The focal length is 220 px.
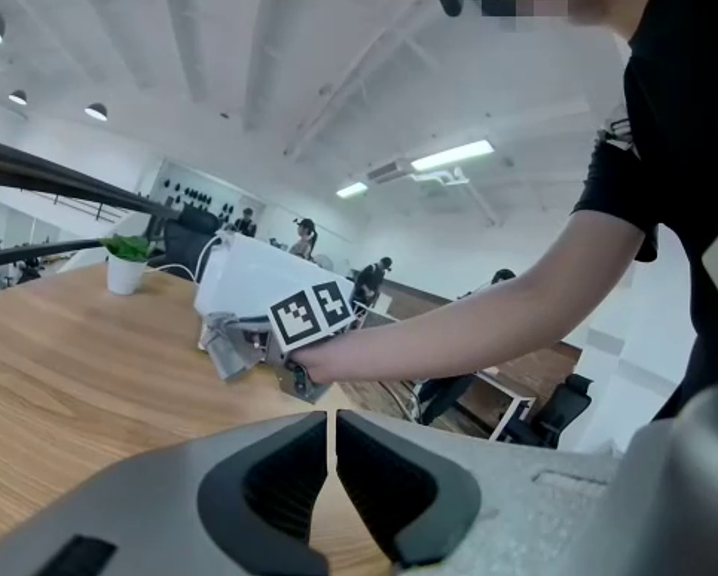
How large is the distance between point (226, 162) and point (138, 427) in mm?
5867

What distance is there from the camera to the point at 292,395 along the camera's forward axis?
0.970 feet

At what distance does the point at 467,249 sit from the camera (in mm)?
3674

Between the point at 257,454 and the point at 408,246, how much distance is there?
15.989 ft

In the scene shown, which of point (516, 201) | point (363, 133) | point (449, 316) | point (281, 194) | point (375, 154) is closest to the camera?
point (449, 316)

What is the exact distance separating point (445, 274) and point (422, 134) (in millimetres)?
2262

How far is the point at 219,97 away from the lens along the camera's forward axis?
331.0 centimetres

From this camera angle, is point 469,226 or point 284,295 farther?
point 469,226

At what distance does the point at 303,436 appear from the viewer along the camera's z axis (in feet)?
0.264

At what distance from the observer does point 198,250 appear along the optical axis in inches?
54.25

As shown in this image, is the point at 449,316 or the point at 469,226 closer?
the point at 449,316

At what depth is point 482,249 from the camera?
11.329 feet

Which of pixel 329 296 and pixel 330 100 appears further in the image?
pixel 330 100

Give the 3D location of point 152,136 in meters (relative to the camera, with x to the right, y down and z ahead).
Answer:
(-4.338, -3.395, 3.162)

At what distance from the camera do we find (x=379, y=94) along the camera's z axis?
2508mm

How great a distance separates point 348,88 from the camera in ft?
7.967

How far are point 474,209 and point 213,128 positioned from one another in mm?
5696

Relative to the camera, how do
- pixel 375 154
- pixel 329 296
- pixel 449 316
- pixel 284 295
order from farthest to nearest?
pixel 375 154 > pixel 284 295 > pixel 329 296 > pixel 449 316

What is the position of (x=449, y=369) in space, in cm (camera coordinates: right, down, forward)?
(10.1, 8.9, 23.5)

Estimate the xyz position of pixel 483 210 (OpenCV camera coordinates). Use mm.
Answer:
(1885, -1159, 3138)

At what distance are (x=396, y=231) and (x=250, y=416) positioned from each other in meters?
5.109

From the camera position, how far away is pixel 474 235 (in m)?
3.615

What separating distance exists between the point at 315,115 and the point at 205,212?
294.1 cm
